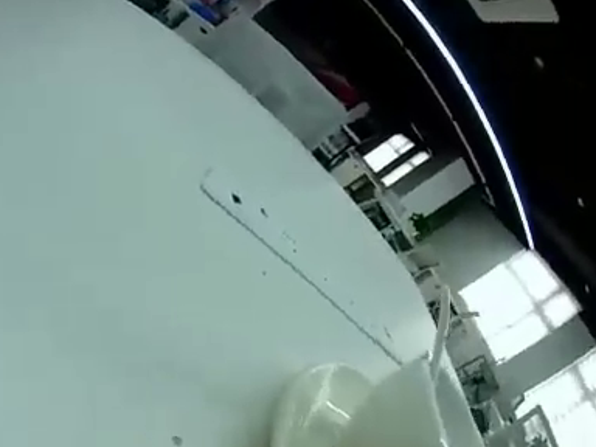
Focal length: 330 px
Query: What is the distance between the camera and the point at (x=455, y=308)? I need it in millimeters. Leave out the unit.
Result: 4005
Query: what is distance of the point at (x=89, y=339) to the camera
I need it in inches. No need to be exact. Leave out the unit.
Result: 3
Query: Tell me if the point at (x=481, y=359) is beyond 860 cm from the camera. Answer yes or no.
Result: no
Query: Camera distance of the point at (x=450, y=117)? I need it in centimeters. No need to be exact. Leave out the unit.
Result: 486
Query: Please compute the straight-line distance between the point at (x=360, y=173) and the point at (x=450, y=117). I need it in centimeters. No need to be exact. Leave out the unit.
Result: 188
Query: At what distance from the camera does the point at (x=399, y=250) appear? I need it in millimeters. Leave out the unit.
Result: 3681
